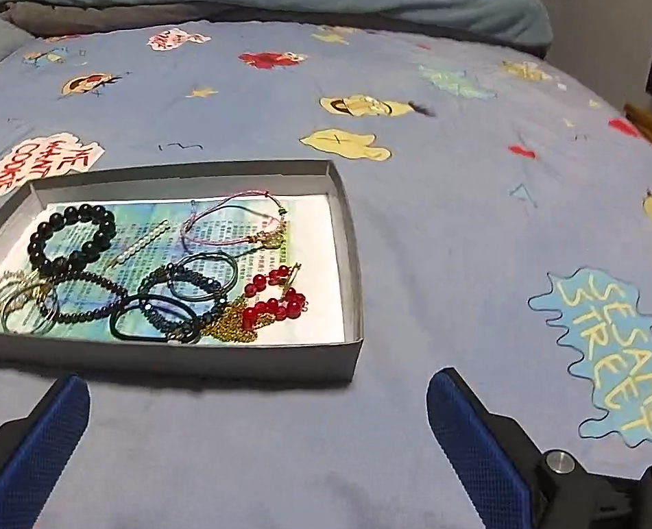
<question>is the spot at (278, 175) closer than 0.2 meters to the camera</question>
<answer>No</answer>
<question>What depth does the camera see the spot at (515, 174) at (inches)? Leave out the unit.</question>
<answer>17.1</answer>
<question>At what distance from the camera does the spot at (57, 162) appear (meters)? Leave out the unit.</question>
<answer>0.405</answer>
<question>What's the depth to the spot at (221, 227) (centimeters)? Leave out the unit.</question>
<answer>32.8</answer>
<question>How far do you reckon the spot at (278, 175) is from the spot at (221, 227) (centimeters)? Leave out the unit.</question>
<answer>6.7</answer>
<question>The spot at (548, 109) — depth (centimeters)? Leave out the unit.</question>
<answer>63.4</answer>
